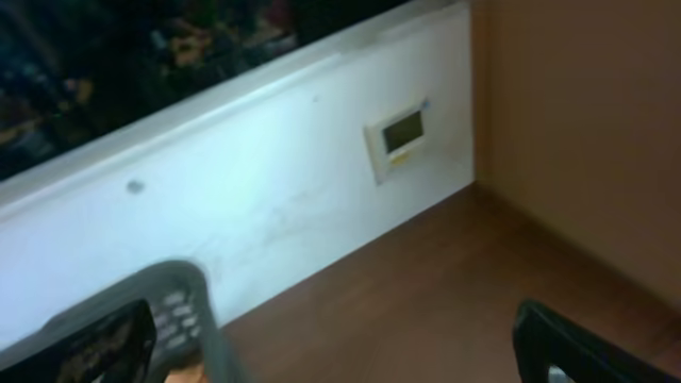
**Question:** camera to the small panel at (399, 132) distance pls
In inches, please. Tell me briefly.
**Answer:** Close to 23.5 inches.

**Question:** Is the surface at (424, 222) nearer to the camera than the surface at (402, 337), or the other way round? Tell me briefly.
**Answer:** The surface at (402, 337).

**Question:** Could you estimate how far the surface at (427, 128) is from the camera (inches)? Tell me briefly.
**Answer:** 24.4 inches from the camera.

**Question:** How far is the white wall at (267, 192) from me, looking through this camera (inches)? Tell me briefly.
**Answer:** The camera is 21.8 inches from the white wall at (267, 192).

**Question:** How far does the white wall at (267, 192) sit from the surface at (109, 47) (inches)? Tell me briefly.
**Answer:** Close to 10.9 inches.

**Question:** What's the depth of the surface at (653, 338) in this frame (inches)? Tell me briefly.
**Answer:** That's 18.3 inches.

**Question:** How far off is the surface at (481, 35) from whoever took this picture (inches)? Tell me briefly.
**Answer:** About 22.3 inches.

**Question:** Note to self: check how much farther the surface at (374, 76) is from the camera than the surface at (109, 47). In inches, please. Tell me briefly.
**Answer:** About 4.9 inches further away.

